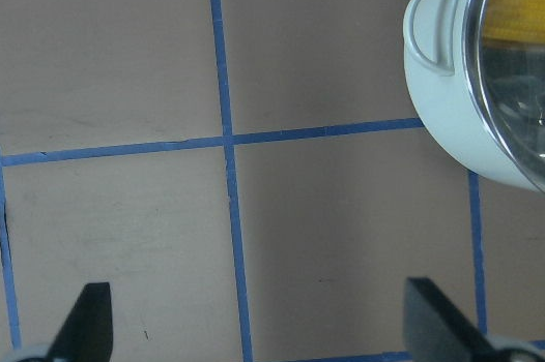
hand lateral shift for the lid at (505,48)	23.2 cm to the right.
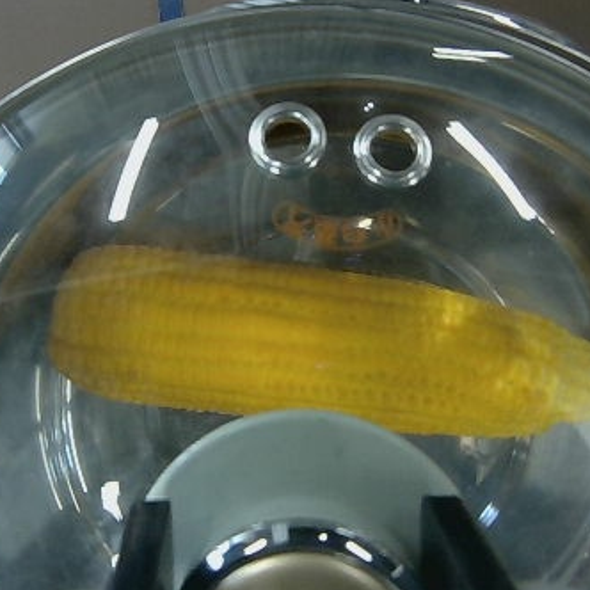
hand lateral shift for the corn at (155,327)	3.5 cm to the left.
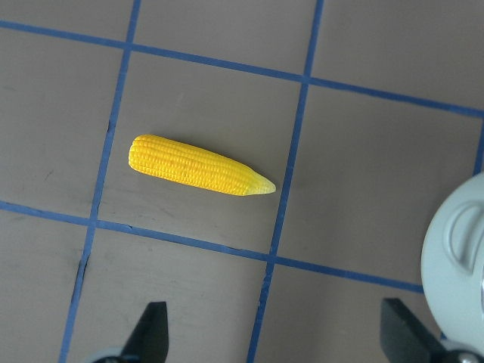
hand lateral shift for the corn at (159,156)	11.2 cm to the left.
